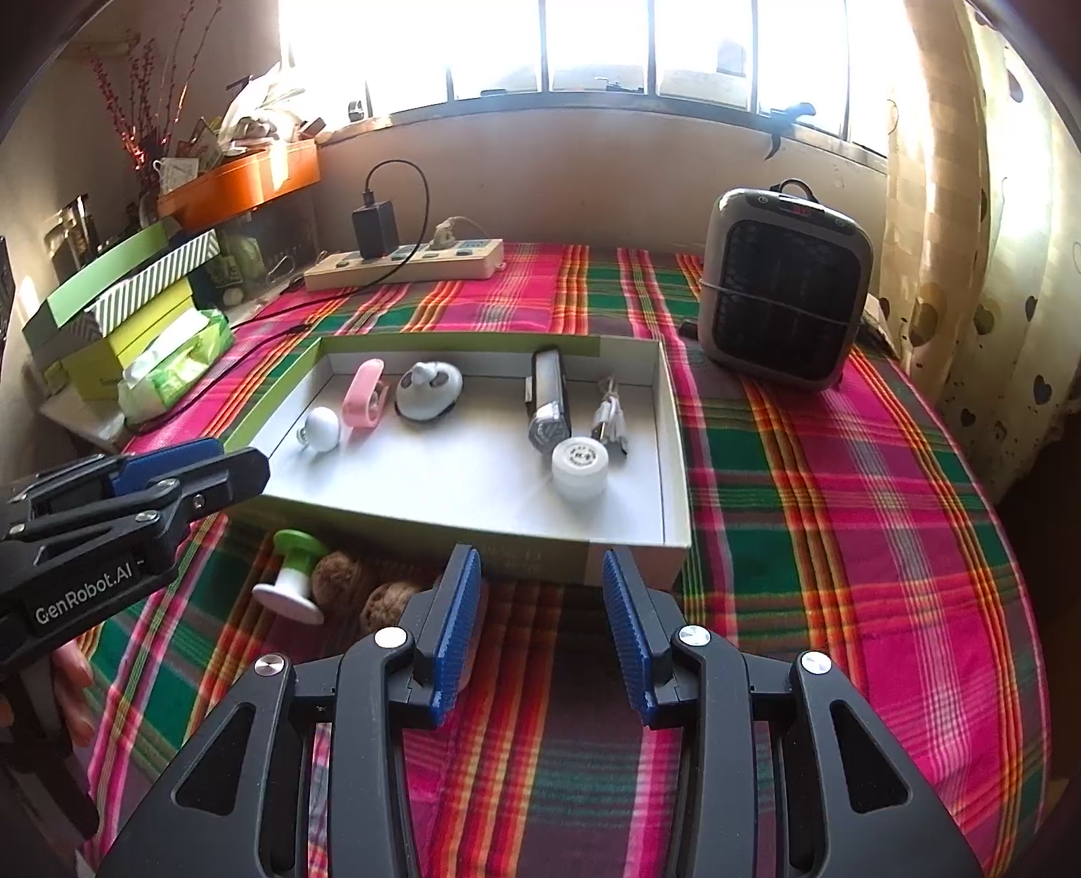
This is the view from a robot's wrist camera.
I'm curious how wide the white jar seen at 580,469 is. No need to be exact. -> Around 1 inch, I'd say.
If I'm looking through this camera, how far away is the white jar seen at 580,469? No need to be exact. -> Estimated at 8 inches.
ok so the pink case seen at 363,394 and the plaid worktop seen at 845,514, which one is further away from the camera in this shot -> The pink case.
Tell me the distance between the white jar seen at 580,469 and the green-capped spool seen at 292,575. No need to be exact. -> Straight line: 5 inches.
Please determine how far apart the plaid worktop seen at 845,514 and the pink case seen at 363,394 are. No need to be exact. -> Estimated: 11 inches.
